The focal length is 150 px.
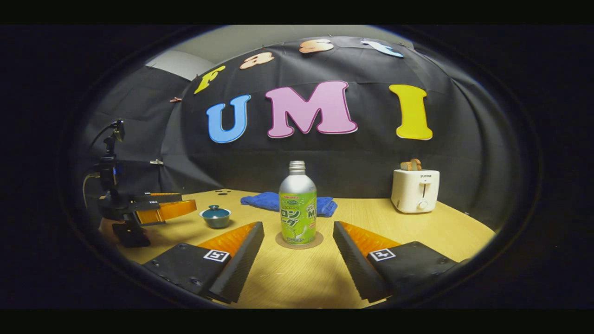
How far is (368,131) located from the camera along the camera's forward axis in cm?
49.4

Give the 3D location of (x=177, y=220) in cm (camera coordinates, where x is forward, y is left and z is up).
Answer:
(30.2, 35.5, -16.5)

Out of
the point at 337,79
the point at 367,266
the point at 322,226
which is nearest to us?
the point at 367,266

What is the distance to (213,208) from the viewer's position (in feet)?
1.018

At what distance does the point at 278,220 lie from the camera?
381mm

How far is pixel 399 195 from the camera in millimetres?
382

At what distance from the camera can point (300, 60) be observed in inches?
18.72

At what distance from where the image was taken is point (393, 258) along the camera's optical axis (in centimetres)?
6.5

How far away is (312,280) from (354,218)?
0.269 meters

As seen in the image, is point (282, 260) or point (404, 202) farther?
point (404, 202)

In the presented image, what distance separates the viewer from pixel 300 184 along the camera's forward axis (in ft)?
0.808

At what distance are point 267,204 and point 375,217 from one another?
342 mm

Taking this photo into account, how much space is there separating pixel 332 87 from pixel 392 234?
57.8 centimetres

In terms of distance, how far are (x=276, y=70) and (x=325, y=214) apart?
672 millimetres

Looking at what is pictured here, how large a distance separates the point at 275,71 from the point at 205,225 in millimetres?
700

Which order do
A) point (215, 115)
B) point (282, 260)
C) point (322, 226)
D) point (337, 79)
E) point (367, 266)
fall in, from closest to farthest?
point (367, 266)
point (282, 260)
point (322, 226)
point (337, 79)
point (215, 115)

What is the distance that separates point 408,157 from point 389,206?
237 millimetres

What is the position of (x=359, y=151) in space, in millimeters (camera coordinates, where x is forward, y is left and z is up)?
(522, -231, 82)

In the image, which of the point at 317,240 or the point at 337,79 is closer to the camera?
the point at 317,240

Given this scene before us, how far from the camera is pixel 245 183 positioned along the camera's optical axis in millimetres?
669

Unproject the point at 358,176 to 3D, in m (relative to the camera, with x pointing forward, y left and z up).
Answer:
(0.548, -0.239, -0.026)

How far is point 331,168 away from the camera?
0.563 metres

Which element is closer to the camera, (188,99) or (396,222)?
(396,222)
